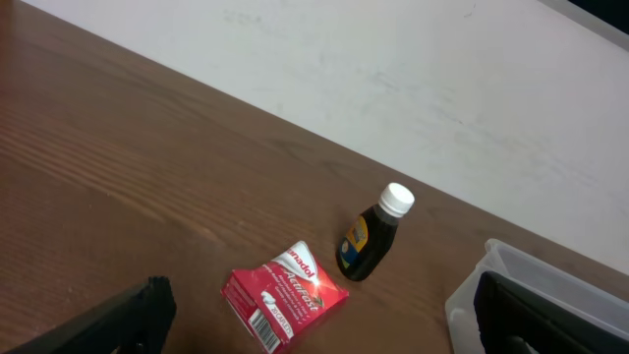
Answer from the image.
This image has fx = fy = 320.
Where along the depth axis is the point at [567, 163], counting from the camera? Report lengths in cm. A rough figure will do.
Around 60 centimeters.
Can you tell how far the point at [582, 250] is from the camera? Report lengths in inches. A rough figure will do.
Somewhere near 27 inches.
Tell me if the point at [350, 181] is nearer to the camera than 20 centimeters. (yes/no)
no
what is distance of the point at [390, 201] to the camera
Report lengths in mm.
I'd estimate 304 millimeters.
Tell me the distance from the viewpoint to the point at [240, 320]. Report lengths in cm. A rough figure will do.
It's roughly 26 centimeters from the lens.
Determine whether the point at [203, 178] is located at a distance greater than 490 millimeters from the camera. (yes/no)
no
